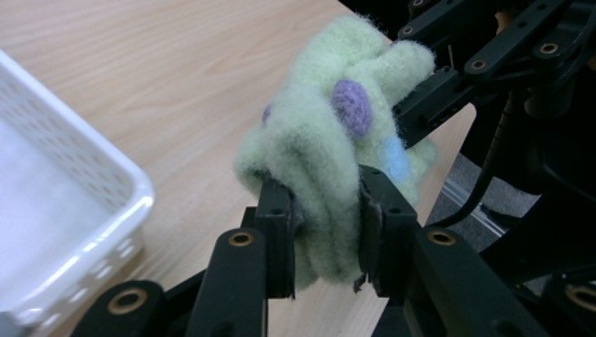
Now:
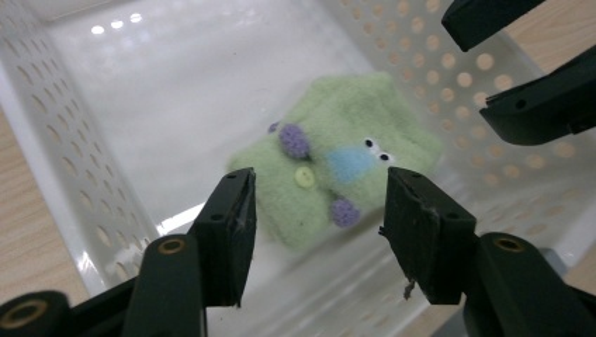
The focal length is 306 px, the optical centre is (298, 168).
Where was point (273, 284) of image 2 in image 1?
out of view
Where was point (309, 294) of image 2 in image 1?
out of view
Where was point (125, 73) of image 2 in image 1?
out of view
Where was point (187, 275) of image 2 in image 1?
on the gripper
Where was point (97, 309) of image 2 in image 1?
on the gripper
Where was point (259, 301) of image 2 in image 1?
out of view
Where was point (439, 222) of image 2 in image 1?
on the gripper
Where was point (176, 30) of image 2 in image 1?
out of view
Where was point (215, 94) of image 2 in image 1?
out of view
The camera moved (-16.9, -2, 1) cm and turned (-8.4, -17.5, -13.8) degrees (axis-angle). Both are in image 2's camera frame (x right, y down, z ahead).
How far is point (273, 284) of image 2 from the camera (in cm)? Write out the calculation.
In image 1: out of view, so can't triangulate
Depth by eye ≈ 17.7 cm
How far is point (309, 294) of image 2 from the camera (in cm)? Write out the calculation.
In image 1: out of view, so can't triangulate
Depth by eye ≈ 17.9 cm
